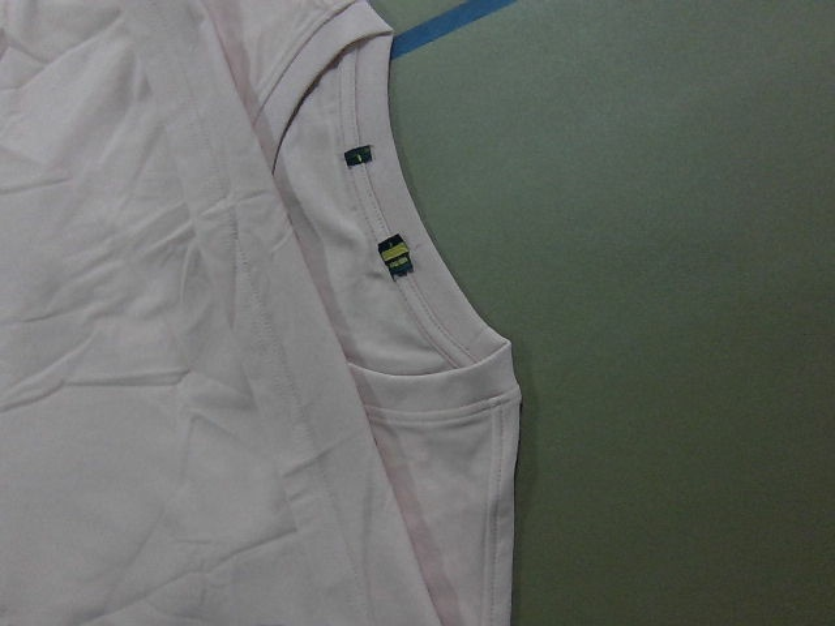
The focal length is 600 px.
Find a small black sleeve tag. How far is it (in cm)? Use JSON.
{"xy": [393, 248], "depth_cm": 27.5}
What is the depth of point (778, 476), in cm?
23.4
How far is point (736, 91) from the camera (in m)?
0.244
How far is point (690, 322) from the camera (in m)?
0.244
